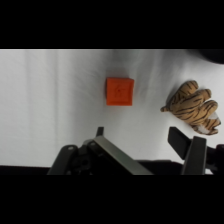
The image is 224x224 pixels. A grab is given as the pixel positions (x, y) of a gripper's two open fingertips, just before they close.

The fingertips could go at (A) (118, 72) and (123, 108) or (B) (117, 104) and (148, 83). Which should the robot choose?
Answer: A

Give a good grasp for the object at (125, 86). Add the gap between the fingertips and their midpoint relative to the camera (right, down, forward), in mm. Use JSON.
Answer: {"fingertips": [[101, 90], [134, 92]], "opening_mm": 76, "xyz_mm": [14, -51, 277]}

